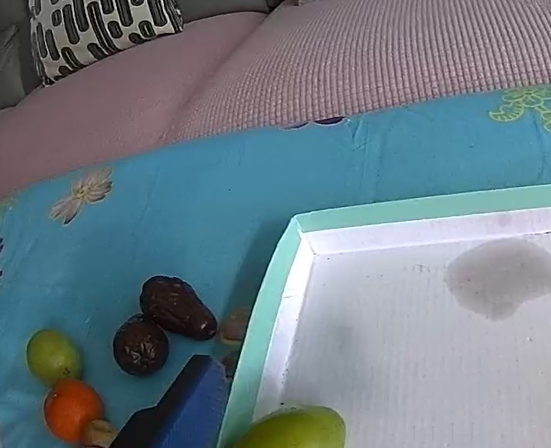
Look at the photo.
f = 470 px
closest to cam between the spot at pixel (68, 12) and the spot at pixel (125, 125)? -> The closer one is the spot at pixel (125, 125).
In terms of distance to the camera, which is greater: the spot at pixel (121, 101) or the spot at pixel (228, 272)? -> The spot at pixel (121, 101).
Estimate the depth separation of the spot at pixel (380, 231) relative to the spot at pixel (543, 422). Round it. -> The spot at pixel (380, 231) is 4 in farther back.
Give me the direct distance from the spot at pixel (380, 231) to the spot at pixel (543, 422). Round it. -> About 5 in, straight-line.
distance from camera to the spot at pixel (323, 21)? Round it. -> Roughly 23 in from the viewpoint.
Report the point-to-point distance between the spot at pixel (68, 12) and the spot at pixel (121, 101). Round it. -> Straight line: 15 in.
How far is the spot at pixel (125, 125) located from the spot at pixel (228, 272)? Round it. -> They're about 15 in apart.
